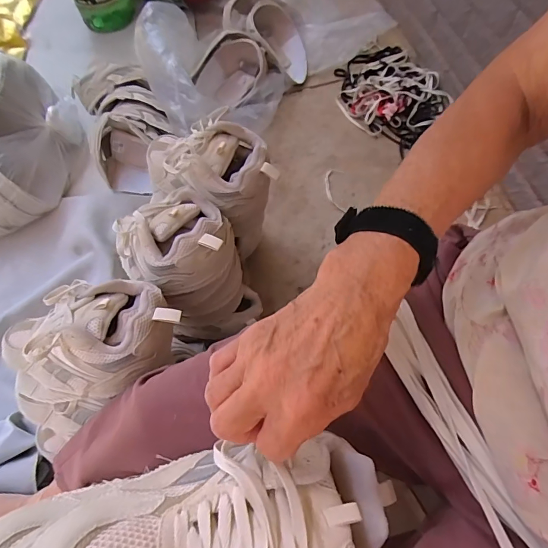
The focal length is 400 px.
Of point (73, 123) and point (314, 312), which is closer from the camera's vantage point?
point (314, 312)

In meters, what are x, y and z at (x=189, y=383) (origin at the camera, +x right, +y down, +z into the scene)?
(-0.071, 0.092, 0.335)

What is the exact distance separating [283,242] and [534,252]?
1.978ft

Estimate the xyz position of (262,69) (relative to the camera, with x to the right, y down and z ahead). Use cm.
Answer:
(-3.1, -53.8, 105.7)

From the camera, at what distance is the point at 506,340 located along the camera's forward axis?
0.964 ft

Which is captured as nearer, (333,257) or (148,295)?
(333,257)

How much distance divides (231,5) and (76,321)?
3.536 ft

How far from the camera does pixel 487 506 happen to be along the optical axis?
28.6 centimetres

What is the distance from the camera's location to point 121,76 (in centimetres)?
96.7

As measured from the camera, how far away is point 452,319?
333 mm

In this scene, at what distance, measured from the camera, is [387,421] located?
341 millimetres

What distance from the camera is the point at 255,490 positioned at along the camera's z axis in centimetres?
25.1

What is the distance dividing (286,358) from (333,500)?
11.2cm

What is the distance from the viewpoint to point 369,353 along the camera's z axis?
231mm

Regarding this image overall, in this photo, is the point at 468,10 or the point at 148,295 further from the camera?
the point at 468,10

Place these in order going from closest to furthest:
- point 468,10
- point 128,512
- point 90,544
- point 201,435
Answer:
point 90,544 < point 128,512 < point 201,435 < point 468,10

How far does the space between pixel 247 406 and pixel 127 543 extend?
0.338 ft

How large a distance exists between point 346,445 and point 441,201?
19.7 cm

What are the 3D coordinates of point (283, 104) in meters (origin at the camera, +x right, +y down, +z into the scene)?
(0.024, -0.447, 1.056)

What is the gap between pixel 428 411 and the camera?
0.324 meters

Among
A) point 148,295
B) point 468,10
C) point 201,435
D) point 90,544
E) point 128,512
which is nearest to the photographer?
point 90,544

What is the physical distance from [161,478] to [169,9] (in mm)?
1135

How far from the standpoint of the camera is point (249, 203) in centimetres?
59.2
